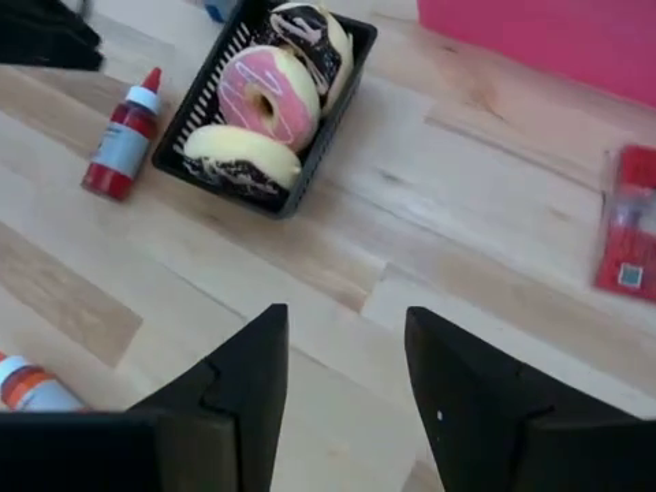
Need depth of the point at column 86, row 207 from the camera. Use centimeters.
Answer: 38.1 centimeters
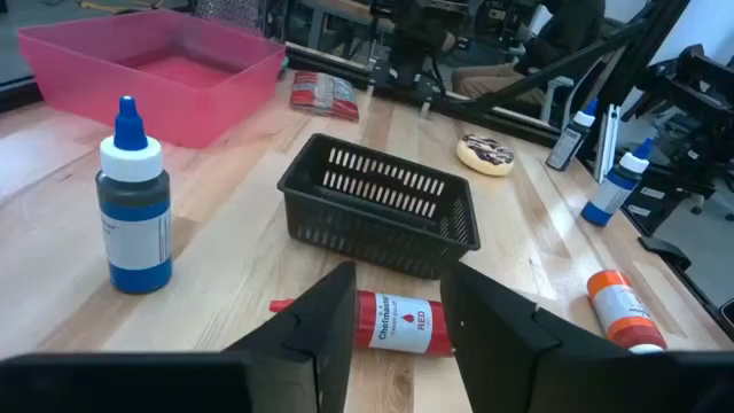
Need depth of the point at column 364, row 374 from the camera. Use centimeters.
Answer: 22.8 centimeters
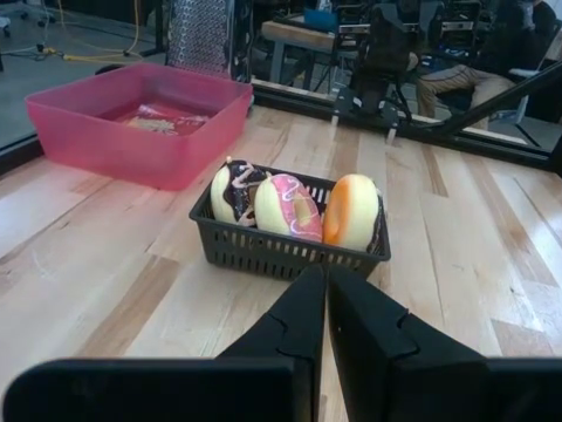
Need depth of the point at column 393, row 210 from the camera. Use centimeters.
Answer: 46.1 centimeters
